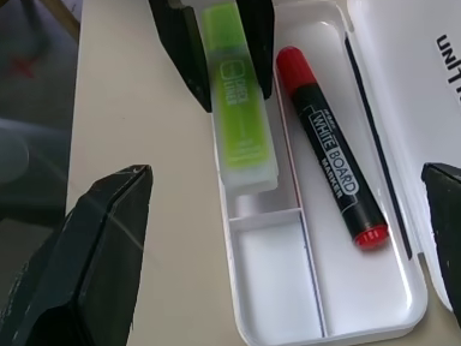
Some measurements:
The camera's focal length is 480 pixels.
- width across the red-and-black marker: 17mm
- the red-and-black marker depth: 224mm
